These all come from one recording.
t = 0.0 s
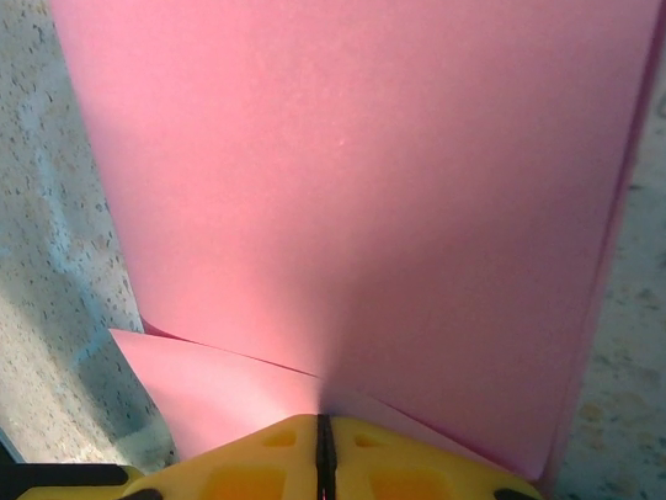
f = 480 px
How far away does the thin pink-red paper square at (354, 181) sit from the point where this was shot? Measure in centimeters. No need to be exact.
Approximately 7 cm
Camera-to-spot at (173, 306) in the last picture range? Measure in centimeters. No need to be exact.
Approximately 12 cm
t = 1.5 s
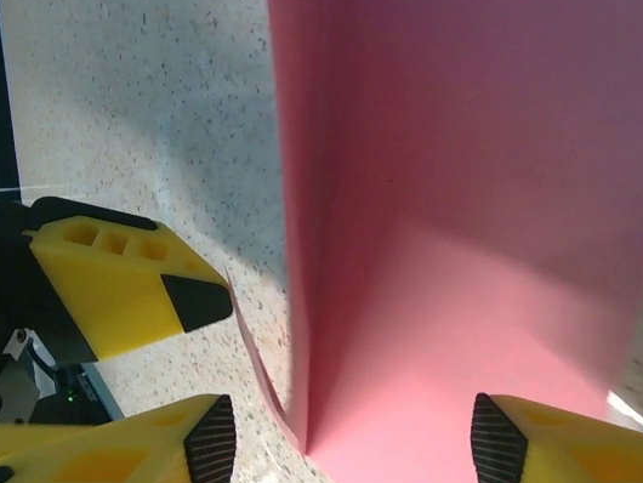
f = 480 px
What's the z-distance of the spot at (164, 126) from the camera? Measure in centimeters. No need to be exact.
Approximately 24 cm
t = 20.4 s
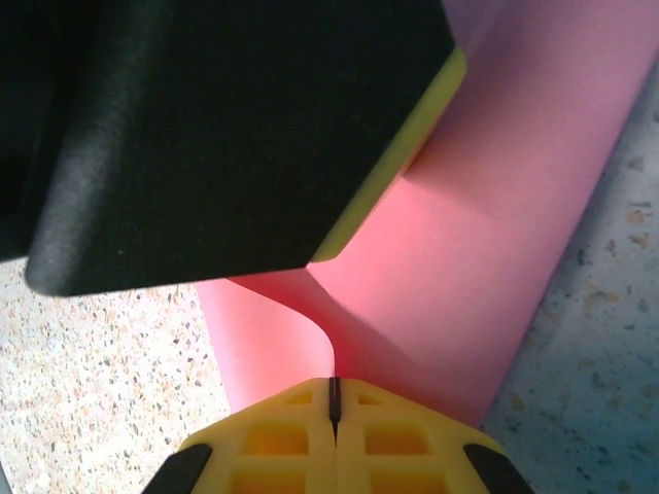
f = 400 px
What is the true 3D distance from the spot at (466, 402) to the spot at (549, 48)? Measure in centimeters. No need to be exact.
Approximately 7 cm
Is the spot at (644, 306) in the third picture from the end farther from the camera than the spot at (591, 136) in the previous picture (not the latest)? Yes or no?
No
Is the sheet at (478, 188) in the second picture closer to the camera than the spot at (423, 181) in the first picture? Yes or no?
No
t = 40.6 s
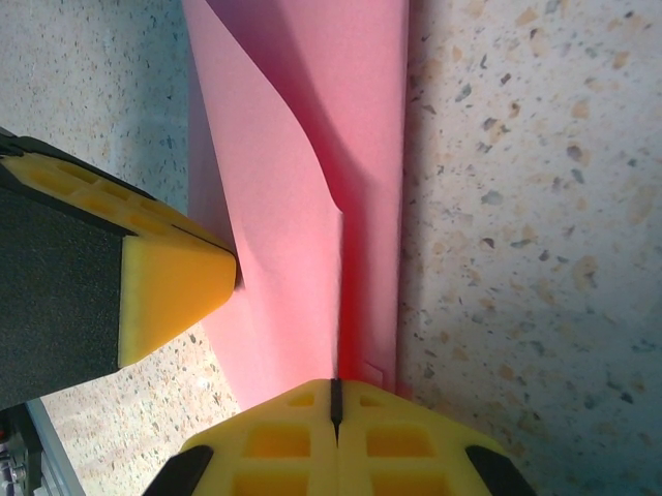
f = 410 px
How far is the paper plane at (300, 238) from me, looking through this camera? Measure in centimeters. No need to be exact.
Approximately 10 cm
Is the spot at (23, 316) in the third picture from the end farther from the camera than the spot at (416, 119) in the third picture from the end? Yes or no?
Yes
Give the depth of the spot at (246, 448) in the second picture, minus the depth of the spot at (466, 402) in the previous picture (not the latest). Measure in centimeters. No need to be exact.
14 cm
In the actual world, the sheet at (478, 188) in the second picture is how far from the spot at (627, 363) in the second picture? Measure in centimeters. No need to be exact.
Approximately 5 cm
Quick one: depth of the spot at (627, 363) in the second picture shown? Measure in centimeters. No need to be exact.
Approximately 9 cm
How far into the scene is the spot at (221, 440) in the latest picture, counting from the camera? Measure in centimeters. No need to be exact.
Approximately 6 cm
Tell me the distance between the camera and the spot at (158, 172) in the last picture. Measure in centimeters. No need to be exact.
Approximately 16 cm
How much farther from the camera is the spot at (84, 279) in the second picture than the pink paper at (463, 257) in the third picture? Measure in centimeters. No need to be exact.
7 cm
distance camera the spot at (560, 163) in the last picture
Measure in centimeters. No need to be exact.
Approximately 7 cm
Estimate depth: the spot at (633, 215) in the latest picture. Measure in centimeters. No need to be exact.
Approximately 6 cm
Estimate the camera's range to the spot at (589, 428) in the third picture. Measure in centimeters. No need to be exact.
Approximately 7 cm
